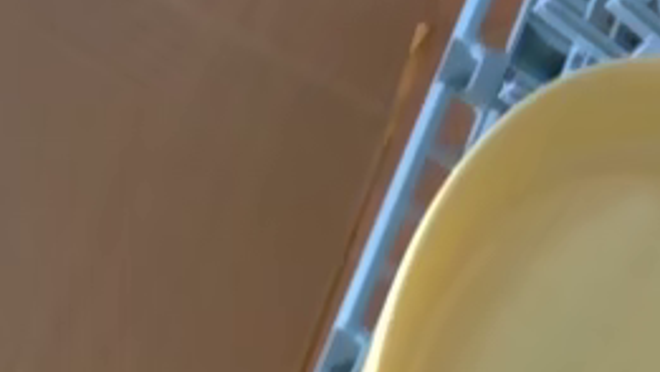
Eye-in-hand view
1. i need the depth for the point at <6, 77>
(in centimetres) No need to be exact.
55 cm.
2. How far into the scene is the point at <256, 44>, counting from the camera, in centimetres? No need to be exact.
64 cm.
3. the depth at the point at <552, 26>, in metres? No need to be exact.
0.50 m.
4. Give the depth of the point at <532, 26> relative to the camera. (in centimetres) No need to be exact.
52 cm.
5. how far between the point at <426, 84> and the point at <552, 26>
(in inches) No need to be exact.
8 in.
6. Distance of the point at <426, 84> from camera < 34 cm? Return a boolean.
False
